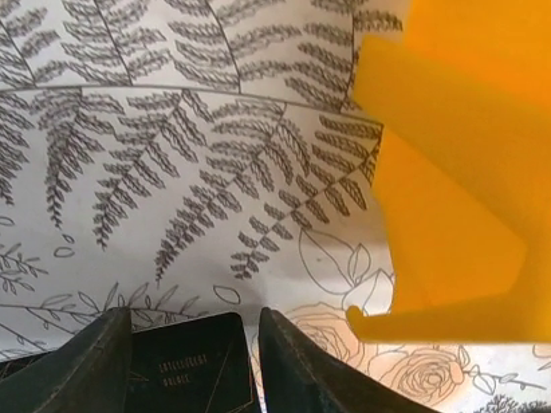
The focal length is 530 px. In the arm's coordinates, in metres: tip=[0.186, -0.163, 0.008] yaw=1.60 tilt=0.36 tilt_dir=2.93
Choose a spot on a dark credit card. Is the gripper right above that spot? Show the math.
Dark credit card: pixel (192, 392)
Where the gripper would land: (191, 314)
Error right in the picture ≈ 0.000 m
Error up in the picture ≈ -0.027 m
Picture right, in the arm's axes = (cos(yaw), sin(yaw)) = (cos(1.60), sin(1.60)) = (-0.029, 1.000)
Picture up, in the arm's axes = (-sin(yaw), cos(yaw)) = (-1.000, -0.029)
Move = error right × picture right + error up × picture up = 0.000 × (-0.029, 1.000) + (-0.027) × (-1.000, -0.029) = (0.027, 0.001) m
Target = tip + move = (0.186, -0.163) + (0.027, 0.001) = (0.213, -0.162) m
Distance to move = √(0.027² + 0.001²) = 0.027 m
Lined up (within 0.02 m)? 0.027 ≥ 0.02, so no
